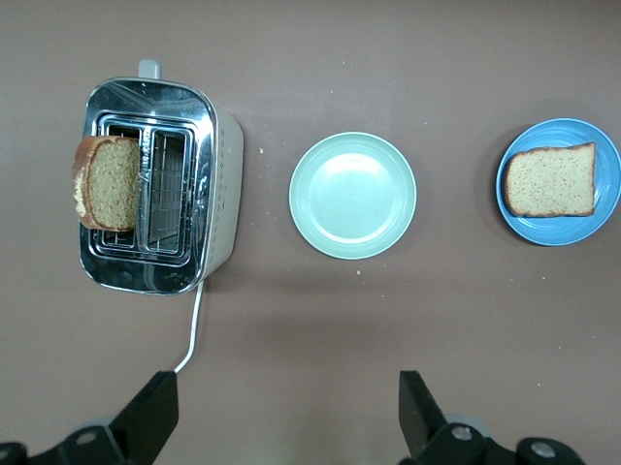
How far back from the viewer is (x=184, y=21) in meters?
0.577

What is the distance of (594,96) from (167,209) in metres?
0.666

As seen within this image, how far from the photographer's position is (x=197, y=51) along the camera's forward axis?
0.582m

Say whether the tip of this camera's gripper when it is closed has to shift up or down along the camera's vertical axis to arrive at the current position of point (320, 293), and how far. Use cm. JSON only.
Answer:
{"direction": "down", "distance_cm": 3.3}

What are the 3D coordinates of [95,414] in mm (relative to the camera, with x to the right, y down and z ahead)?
(-389, 317, 665)

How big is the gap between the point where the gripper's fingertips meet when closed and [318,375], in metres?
0.522

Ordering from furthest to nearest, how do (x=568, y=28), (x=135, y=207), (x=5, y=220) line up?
(x=5, y=220), (x=568, y=28), (x=135, y=207)

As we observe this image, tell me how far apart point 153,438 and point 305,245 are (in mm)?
500

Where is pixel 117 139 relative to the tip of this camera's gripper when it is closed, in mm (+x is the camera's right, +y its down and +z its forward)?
(-206, -170, 248)

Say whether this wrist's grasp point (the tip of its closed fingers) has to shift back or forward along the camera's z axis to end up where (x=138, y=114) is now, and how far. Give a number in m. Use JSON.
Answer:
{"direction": "forward", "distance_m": 0.252}

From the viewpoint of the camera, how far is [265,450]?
2.214 ft

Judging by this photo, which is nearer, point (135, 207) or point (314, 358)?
point (135, 207)

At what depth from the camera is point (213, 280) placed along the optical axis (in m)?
0.631

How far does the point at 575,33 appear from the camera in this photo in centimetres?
57.8

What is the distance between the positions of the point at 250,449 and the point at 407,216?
0.499 metres

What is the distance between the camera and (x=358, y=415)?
66.5 cm

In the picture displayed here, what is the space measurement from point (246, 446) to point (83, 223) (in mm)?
496

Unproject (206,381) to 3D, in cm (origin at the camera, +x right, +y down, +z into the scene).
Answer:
(-18.8, 25.3, 65.6)

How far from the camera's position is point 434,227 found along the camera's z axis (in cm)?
61.9

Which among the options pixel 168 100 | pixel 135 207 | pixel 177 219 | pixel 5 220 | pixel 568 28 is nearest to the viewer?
pixel 168 100

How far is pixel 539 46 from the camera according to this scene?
0.581m

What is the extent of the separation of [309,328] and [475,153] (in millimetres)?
399

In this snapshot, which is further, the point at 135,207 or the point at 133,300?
the point at 133,300

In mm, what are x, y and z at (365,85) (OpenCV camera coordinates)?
(81, -238, 589)

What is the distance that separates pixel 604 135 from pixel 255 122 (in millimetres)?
544

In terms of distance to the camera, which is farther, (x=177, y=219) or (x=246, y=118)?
(x=246, y=118)

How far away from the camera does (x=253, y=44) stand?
0.581 m
